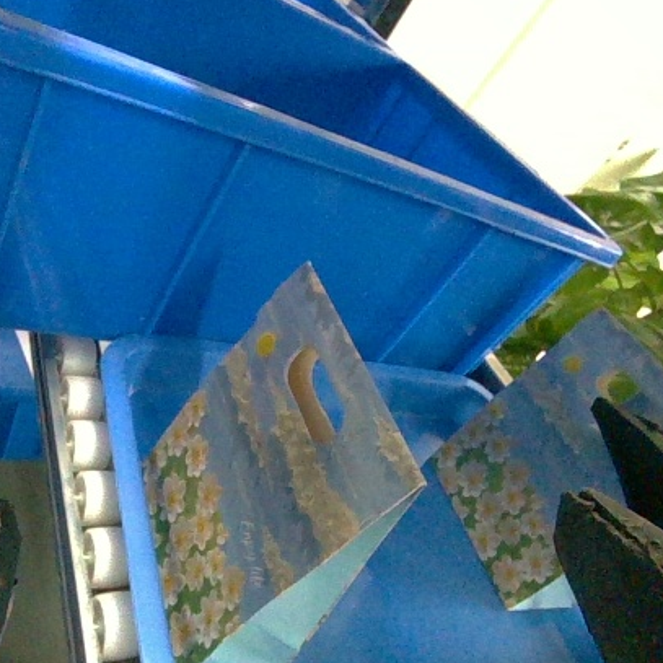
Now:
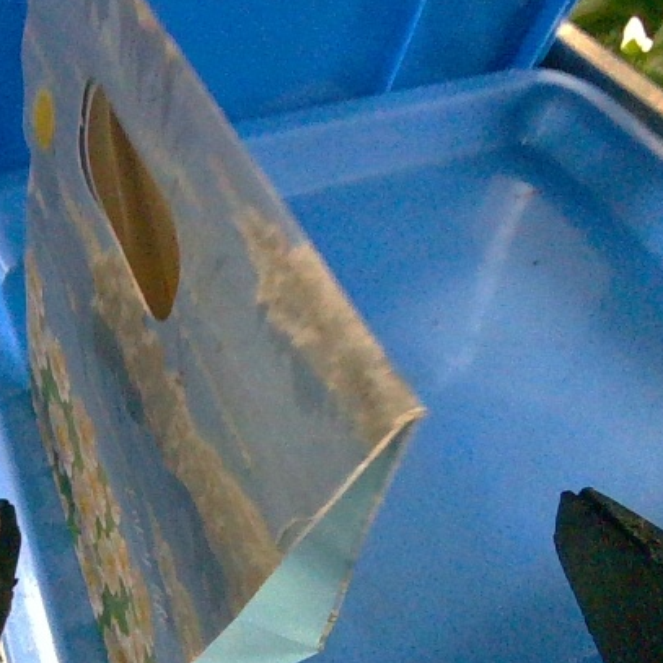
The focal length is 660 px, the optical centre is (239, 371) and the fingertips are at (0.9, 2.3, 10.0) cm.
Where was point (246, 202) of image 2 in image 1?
[379, 414]
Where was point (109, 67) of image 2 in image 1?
[323, 347]
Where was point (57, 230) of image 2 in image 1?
[255, 392]
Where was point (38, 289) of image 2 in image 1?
[199, 412]
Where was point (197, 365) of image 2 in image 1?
[339, 462]
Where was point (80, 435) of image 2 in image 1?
[202, 496]
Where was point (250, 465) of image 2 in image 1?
[356, 498]
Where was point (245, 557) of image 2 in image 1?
[338, 536]
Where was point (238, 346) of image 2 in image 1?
[363, 458]
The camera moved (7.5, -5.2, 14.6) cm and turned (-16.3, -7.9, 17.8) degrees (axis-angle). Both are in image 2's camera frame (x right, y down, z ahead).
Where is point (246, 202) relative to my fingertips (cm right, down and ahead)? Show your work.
Match in image 1: (379, 414)
Lens distortion: small
Corrected for the turn = (379, 414) rotated by (16.3, 7.9, -17.8) degrees = (460, 161)
Disparity in x = 460 - 246 = 214 px
Pixels from centre = 460 - 239 = 221 px
Depth = (focal length * move right - pixels from centre * move ahead) / disparity = (660 * 7.5 - 221 * 14.6) / 214 = (4950 - 3226.6) / 214 = 1723.4 / 214 = 8.1 cm
Right of the camera = (x - centre x) * depth / focal length = (246 - 239) * 8.1 / 660 = 0.1 cm
Down from the camera = (y - centre y) * depth / focal length = (202 - 371) * 8.1 / 660 = -2.1 cm
From the fingertips = (right, down, depth) - fingertips = (0.1, -2.1, 8.1) - (0.9, 2.3, 10.0) = (-0.8, -4.4, -1.9) cm
Between the fingers? no
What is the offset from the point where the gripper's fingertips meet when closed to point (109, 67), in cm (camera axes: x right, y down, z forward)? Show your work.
Match in image 1: (323, 347)
Lens distortion: small
Corrected for the turn = (323, 347) rotated by (16.3, 7.9, -17.8) degrees = (381, 109)
Disparity in x = 381 - 109 = 272 px
Pixels from centre = 381 - 239 = 142 px
Depth = (focal length * move right - pixels from centre * move ahead) / disparity = (660 * 7.5 - 142 * 14.6) / 272 = (4950 - 2073.2) / 272 = 2876.8 / 272 = 10.6 cm
Right of the camera = (x - centre x) * depth / focal length = (109 - 239) * 10.6 / 660 = -2.1 cm
Down from the camera = (y - centre y) * depth / focal length = (67 - 371) * 10.6 / 660 = -4.9 cm
From the fingertips = (right, down, depth) - fingertips = (-2.1, -4.9, 10.6) - (0.9, 2.3, 10.0) = (-3.0, -7.2, 0.6) cm
Between the fingers? no
